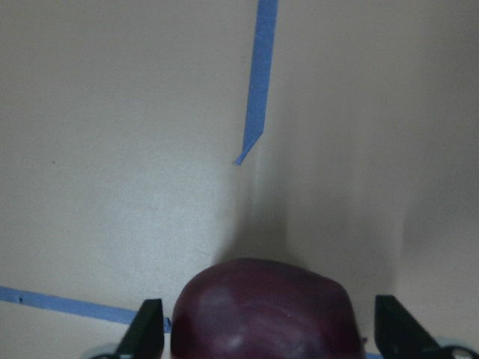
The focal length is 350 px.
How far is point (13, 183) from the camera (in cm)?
20.9
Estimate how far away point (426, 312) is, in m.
0.180
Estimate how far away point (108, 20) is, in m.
0.185
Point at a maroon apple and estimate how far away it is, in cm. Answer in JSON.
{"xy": [245, 308], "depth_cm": 13.9}
